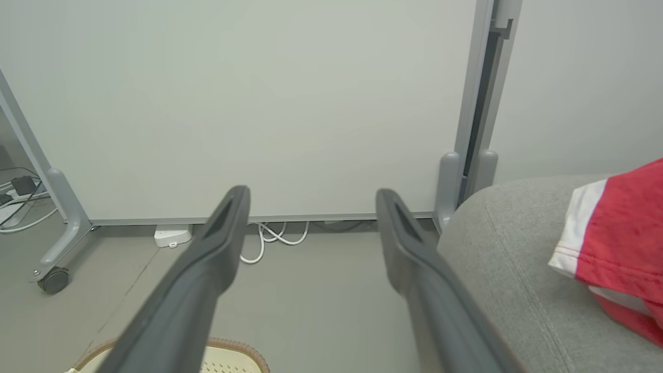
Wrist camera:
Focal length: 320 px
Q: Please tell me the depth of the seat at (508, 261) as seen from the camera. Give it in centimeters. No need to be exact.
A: 33 cm.
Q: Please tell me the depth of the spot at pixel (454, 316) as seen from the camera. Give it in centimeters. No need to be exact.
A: 7 cm.
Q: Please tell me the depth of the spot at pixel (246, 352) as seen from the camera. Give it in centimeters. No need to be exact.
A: 44 cm.
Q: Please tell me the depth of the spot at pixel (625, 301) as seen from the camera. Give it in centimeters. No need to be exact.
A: 23 cm.
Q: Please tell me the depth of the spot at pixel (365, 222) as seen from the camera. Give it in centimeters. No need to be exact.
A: 90 cm.
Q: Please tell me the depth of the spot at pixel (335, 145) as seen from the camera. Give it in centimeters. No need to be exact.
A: 71 cm.
